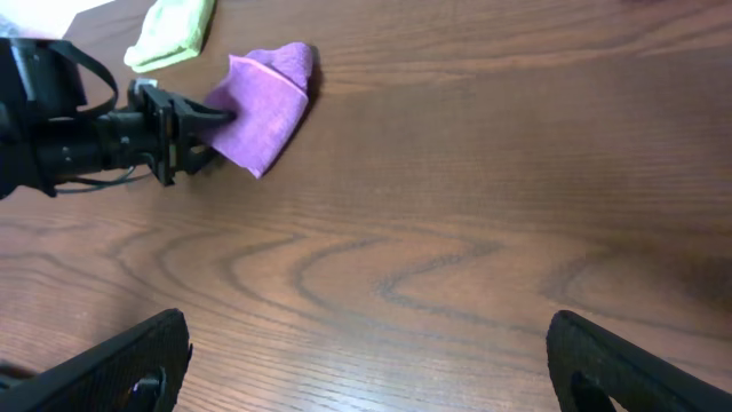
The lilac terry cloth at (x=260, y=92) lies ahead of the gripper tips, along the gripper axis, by 15.1 inches.
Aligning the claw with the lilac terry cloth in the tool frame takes 4.9 inches to the left and 0.4 inches up.
